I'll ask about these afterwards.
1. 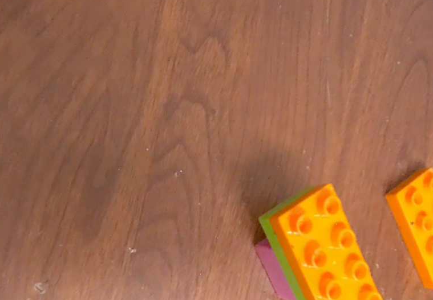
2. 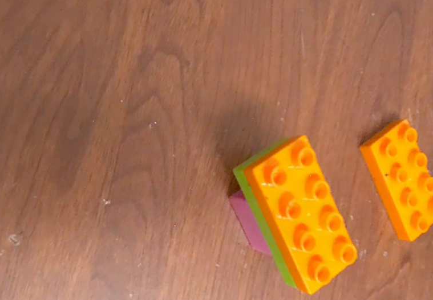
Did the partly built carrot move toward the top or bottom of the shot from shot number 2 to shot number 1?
bottom
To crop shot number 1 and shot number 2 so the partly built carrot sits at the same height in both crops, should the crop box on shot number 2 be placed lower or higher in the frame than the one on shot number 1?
higher
